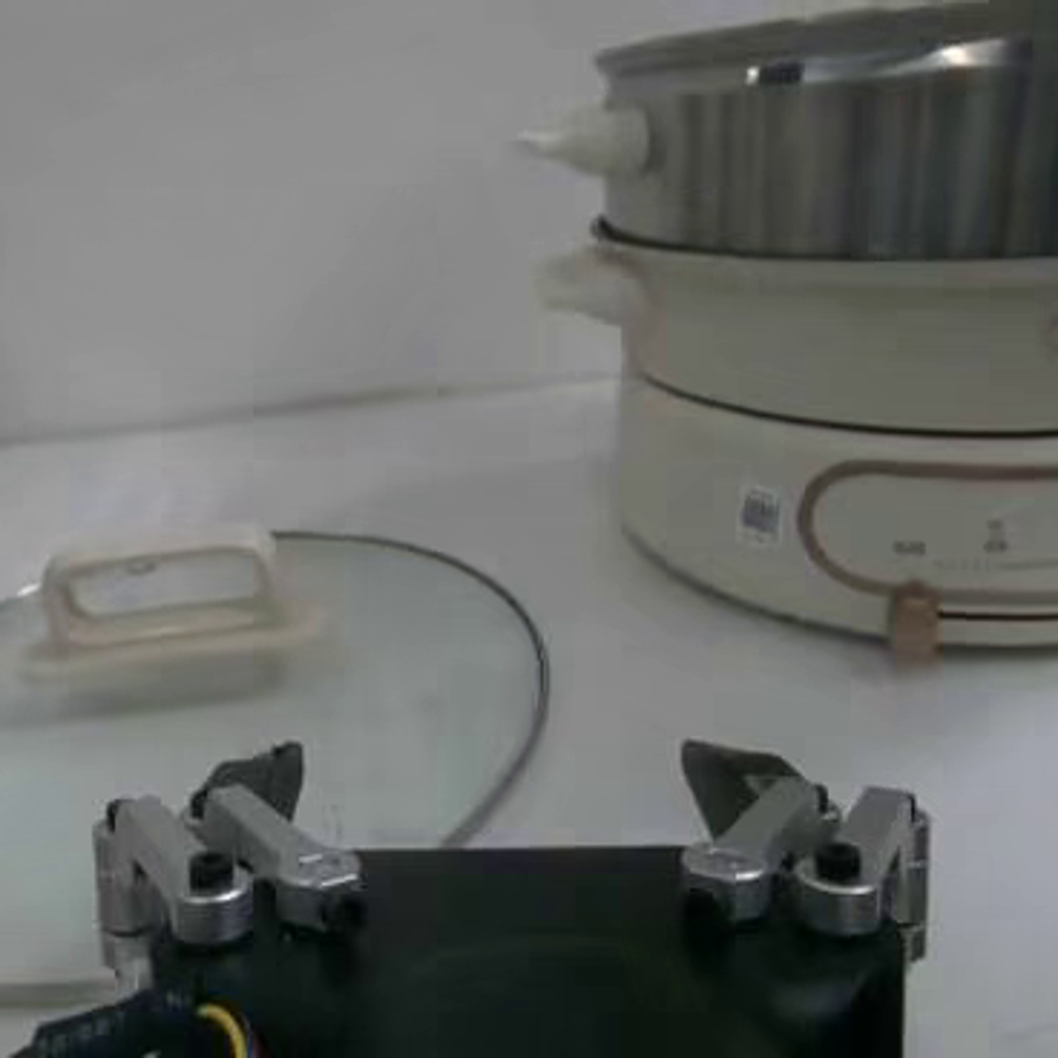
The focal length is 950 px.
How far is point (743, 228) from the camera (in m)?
0.33
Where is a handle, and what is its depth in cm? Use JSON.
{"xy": [81, 631], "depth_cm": 36.2}
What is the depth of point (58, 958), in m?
0.26
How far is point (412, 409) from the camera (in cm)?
70.2
